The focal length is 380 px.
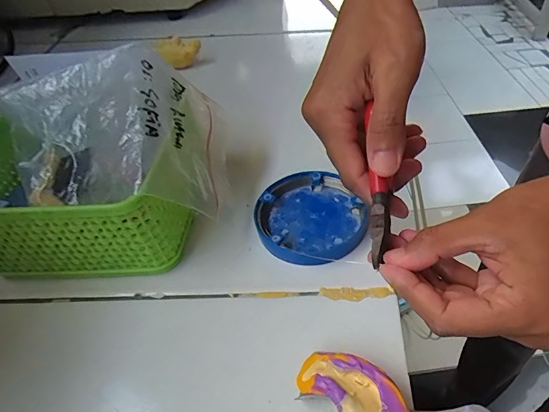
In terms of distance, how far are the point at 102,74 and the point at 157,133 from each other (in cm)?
6.2

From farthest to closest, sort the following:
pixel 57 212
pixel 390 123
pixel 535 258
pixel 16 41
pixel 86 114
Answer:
pixel 16 41
pixel 86 114
pixel 57 212
pixel 390 123
pixel 535 258

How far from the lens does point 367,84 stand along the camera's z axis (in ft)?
0.711

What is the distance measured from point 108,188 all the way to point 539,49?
2.618m

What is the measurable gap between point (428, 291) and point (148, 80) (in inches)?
8.19

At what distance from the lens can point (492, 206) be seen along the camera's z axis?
18.9 cm

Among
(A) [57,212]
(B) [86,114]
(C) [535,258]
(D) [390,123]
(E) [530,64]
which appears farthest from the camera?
(E) [530,64]

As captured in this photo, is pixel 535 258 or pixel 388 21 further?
pixel 388 21

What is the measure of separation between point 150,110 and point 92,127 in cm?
4.0

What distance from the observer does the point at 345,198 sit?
0.283 m

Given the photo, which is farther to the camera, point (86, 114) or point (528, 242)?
point (86, 114)

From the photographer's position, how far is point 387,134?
0.203m

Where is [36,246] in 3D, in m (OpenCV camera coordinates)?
(-0.138, 0.026, 0.246)

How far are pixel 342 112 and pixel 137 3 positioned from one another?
2.515ft

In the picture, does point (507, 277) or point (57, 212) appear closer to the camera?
point (507, 277)

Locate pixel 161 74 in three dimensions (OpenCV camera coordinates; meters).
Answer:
(-0.070, -0.083, 0.269)

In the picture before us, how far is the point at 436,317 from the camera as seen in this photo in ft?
0.564

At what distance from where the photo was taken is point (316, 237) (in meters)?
0.260

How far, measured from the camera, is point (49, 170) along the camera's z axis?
0.842ft

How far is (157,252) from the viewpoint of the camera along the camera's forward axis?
247 millimetres

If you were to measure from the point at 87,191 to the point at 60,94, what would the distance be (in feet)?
0.236

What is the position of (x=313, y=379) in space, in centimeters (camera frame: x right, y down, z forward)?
(2.0, 8.7, 18.0)

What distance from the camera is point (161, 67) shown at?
0.889 ft
